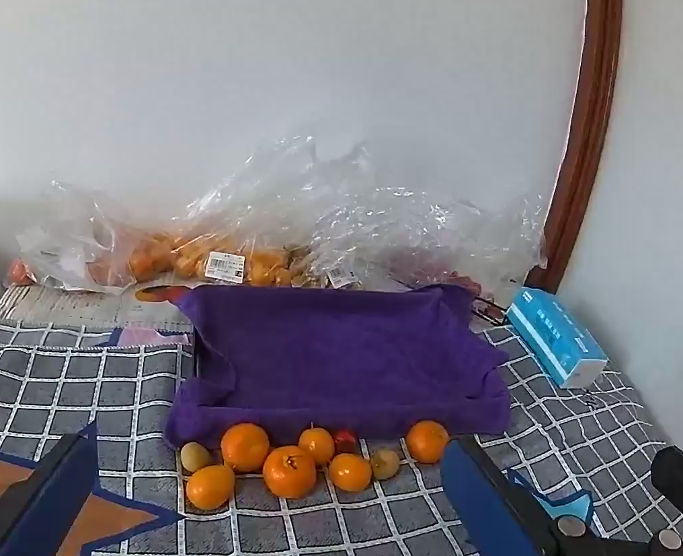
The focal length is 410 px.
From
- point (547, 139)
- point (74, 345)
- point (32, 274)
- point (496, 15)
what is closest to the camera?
point (74, 345)

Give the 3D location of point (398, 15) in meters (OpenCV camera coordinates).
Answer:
(0.105, -0.404, 0.543)

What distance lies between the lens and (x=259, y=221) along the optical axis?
56.7cm

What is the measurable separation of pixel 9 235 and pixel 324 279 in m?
0.526

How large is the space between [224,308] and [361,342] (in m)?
0.168

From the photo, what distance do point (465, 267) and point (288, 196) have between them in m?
0.313

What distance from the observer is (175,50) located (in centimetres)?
48.7

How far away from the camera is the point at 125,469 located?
0.887ft

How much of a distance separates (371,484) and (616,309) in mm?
605

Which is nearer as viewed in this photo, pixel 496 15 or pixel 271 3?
pixel 271 3

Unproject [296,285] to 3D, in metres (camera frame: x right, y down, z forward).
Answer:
(-0.061, 0.010, 0.562)

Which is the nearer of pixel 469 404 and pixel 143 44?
pixel 469 404

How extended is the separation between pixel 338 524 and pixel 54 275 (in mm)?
434

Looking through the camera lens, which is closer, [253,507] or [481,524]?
[481,524]

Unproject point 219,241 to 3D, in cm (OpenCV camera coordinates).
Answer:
(-16.7, -5.2, 55.4)

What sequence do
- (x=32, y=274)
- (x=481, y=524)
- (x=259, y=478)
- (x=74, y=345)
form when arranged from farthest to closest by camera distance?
(x=32, y=274), (x=74, y=345), (x=259, y=478), (x=481, y=524)

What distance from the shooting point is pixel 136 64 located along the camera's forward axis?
47.9cm

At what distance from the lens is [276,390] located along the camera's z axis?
1.293 feet

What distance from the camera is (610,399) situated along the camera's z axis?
48.7cm

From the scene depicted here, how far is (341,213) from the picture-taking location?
0.582 m

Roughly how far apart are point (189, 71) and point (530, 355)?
2.014 ft

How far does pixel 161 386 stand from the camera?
0.355 meters

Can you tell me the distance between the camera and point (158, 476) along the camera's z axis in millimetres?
274
